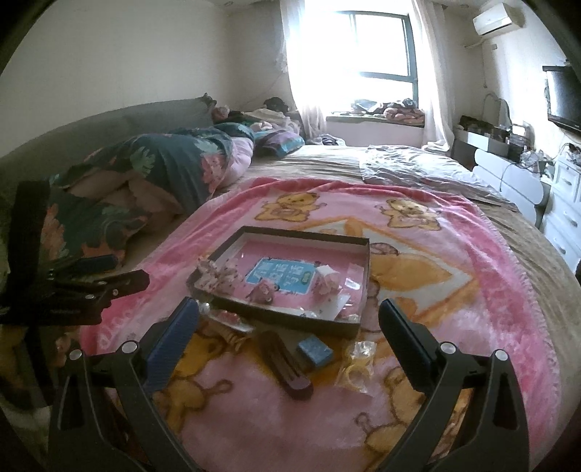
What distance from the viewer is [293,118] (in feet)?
7.981

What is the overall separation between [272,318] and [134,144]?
2.110ft

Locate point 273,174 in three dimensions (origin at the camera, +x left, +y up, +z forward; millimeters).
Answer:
(74, 327, 1094)

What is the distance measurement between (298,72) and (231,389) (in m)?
3.058

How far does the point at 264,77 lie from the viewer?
2.413 meters

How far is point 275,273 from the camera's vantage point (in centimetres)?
42.9

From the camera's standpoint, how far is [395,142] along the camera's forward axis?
245.5 cm

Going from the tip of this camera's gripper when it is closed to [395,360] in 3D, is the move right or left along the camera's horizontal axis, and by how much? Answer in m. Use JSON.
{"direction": "right", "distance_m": 0.145}

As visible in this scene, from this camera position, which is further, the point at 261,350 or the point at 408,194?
the point at 408,194

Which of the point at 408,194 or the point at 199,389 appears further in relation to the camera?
the point at 408,194

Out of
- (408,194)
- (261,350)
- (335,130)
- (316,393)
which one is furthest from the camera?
(335,130)

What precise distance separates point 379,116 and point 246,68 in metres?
1.939

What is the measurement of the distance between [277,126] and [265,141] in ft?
3.076

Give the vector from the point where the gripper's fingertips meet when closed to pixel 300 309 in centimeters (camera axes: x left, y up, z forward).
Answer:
(-1.8, -7.8, 21.8)

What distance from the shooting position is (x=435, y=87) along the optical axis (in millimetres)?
1716

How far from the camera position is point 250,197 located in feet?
2.597

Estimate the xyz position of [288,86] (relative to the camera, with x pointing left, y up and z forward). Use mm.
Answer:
(2, 1984, 2419)

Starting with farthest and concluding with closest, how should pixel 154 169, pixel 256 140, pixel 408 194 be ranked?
pixel 256 140 → pixel 408 194 → pixel 154 169

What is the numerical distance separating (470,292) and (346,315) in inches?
10.39

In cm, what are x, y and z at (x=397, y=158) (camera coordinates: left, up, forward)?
(-70.1, 51.7, 124.0)

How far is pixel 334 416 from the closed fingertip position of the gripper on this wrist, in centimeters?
18.6

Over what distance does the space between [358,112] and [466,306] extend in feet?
9.744

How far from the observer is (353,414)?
189 millimetres

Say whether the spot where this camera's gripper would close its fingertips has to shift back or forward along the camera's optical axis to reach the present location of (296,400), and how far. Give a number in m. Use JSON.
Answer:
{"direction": "forward", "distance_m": 0.085}

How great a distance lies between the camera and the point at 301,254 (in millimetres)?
479

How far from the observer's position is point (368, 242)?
0.439m
